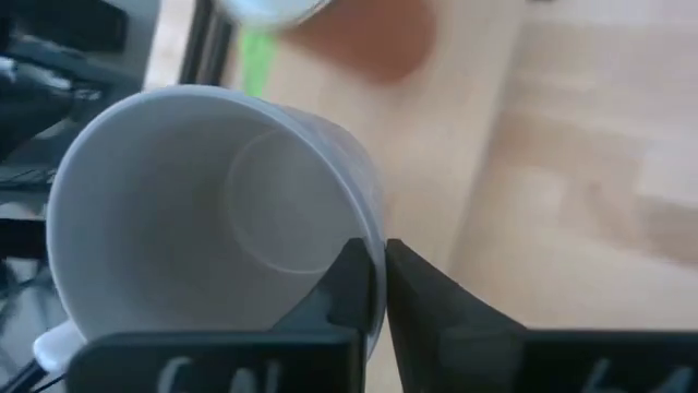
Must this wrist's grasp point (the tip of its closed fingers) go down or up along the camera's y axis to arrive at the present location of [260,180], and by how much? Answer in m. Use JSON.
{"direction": "up", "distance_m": 0.026}

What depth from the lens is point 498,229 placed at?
35.3 cm

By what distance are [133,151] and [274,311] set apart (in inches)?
3.29

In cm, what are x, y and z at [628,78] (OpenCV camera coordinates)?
(24.7, -10.5, 30.7)

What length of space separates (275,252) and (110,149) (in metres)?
0.080

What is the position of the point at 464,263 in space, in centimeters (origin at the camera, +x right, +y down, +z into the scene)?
(12.2, 6.9, 36.8)

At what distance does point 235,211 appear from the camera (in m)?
0.166

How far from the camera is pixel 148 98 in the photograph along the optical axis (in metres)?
0.098

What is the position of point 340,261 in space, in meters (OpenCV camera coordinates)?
(-0.001, 0.016, 0.086)

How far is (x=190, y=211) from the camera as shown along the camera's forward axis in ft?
0.501

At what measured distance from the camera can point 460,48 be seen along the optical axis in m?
0.231

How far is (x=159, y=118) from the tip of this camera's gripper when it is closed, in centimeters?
8.3

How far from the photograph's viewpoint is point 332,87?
279 millimetres

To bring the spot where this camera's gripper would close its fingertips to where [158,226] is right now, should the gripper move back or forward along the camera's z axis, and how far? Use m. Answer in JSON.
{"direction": "forward", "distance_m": 0.034}

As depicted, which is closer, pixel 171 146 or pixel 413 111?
pixel 171 146

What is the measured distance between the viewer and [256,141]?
155 mm

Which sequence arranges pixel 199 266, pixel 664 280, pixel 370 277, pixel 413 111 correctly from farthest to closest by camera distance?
pixel 664 280 > pixel 413 111 > pixel 199 266 > pixel 370 277

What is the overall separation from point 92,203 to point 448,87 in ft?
0.674

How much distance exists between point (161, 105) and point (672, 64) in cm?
38.7

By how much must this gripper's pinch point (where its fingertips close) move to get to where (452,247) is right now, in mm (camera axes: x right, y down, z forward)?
(57, 13, 119)

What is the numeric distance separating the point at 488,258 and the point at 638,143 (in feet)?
0.534

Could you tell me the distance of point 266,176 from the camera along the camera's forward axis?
0.160 meters

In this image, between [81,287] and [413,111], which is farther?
[413,111]

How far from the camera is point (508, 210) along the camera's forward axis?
1.146 ft

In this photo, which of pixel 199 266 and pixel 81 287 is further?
pixel 199 266

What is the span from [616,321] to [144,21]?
7.226 feet

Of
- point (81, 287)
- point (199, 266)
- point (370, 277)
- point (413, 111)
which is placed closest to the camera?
point (370, 277)
